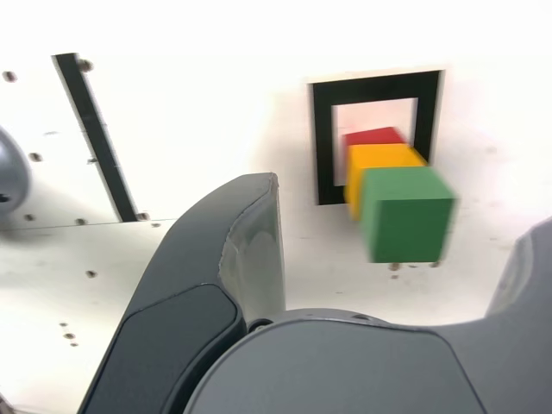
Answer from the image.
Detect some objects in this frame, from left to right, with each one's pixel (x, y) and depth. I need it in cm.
- yellow cube: [361, 158]; 21.6 cm
- red cube: [387, 134]; 25.9 cm
- green cube: [406, 211]; 16.9 cm

